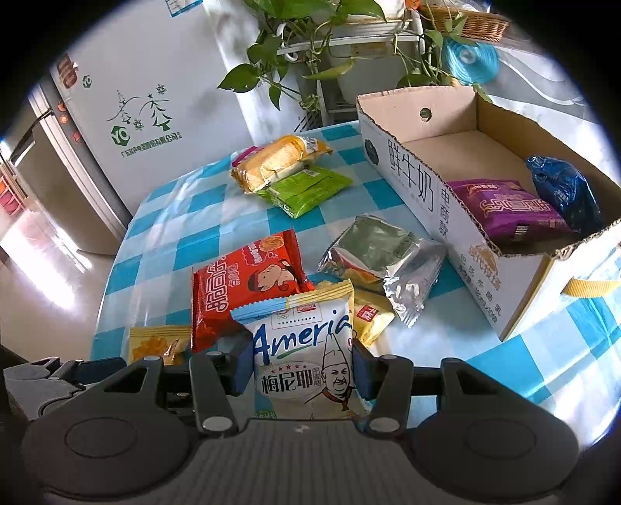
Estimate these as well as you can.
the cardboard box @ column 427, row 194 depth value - 8.4 inches
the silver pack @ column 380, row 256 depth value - 8.0 inches
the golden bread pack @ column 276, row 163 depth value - 12.9 inches
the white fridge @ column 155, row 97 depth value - 17.0 inches
